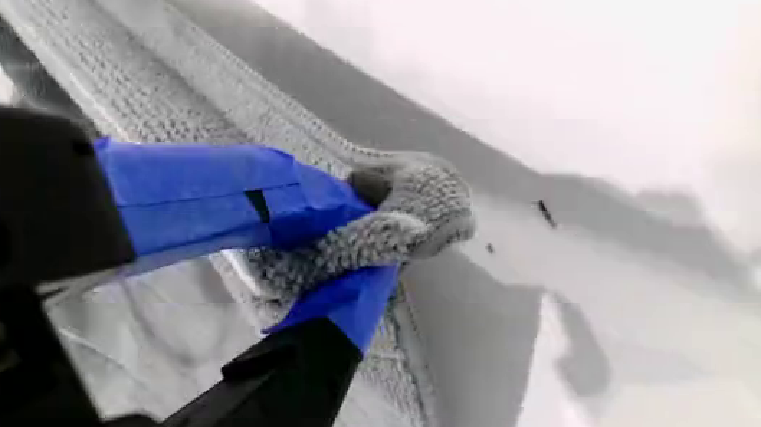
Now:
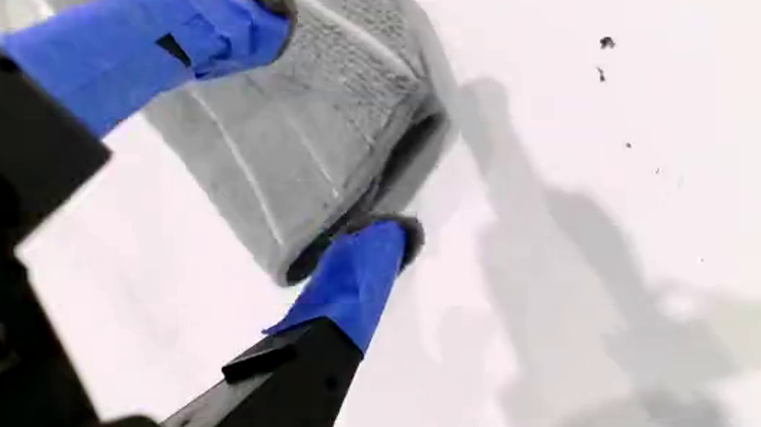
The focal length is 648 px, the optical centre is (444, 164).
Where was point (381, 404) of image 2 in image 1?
out of view
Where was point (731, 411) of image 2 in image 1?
out of view
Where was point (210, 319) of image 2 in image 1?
out of view
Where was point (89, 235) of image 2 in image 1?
out of view
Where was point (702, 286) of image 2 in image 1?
out of view
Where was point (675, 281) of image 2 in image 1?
out of view
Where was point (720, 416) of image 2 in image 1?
out of view
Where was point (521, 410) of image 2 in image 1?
out of view
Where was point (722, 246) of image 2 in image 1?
out of view
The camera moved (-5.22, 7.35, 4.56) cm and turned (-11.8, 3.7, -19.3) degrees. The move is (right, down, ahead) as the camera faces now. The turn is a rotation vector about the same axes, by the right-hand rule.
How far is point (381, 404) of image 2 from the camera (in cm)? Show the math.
Same point in image 1: out of view, so can't triangulate
Estimated depth ≈ 22.7 cm
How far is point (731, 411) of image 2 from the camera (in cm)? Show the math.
Same point in image 1: out of view, so can't triangulate
Estimated depth ≈ 16.5 cm
